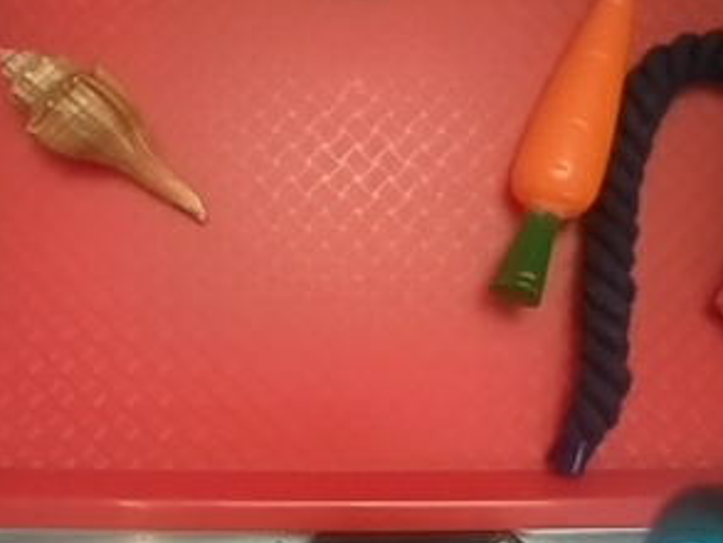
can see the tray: Yes.
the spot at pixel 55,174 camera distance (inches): 11.4
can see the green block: No.
